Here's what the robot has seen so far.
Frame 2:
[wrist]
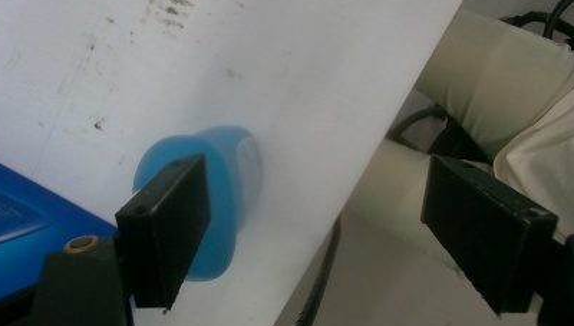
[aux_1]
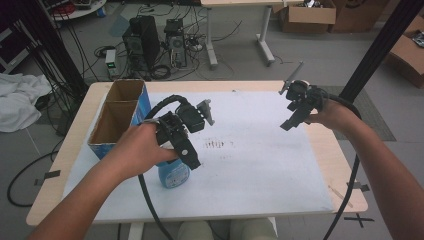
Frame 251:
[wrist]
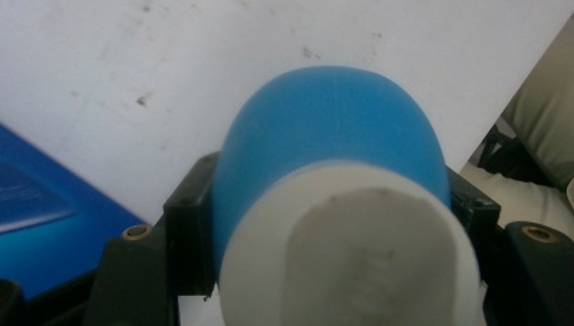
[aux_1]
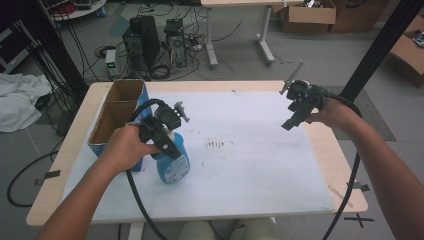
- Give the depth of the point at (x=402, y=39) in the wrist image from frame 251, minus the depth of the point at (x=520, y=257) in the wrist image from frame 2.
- 18.2 cm
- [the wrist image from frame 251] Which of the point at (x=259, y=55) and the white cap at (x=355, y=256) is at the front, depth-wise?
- The white cap at (x=355, y=256)
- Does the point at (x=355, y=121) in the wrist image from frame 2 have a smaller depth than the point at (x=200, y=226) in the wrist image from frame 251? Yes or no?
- No
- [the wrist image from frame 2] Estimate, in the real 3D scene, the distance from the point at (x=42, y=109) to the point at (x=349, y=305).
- About 101.5 cm
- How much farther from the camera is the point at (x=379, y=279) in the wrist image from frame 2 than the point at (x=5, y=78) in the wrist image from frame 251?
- 77.1 cm
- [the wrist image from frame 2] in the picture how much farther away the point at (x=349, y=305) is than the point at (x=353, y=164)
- About 73.0 cm
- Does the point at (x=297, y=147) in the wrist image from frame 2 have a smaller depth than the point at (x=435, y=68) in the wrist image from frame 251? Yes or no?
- No
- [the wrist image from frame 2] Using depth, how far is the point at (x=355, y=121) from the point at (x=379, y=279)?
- About 87.4 cm
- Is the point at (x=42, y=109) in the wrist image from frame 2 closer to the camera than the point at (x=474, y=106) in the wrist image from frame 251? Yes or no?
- No
